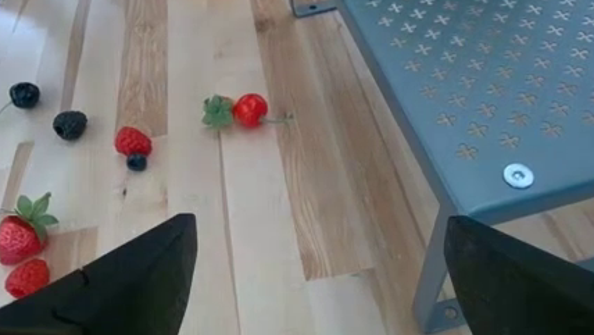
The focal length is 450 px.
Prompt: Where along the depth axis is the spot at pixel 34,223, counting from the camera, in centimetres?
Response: Depth: 30.5cm.

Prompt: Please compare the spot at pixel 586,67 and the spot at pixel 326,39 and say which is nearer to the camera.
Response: That would be the spot at pixel 586,67.

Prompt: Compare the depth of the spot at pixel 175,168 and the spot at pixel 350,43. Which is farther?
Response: The spot at pixel 350,43, by depth.

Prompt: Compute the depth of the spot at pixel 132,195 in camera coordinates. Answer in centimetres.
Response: It's about 32.8cm away.

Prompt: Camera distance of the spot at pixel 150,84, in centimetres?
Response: About 39.9cm from the camera.

